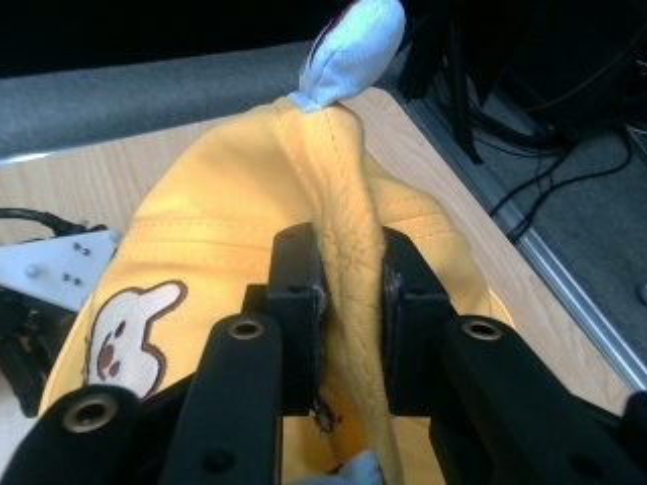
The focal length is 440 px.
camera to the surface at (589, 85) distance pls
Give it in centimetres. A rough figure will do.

123 cm from the camera.

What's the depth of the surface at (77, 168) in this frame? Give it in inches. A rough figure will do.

17 in or so.

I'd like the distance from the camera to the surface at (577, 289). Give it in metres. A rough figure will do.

About 1.23 m.

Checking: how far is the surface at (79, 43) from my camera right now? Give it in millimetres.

It's 1162 mm away.

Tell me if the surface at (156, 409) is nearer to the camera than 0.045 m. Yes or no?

no

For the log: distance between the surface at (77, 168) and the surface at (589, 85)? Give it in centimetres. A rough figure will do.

Around 130 cm.

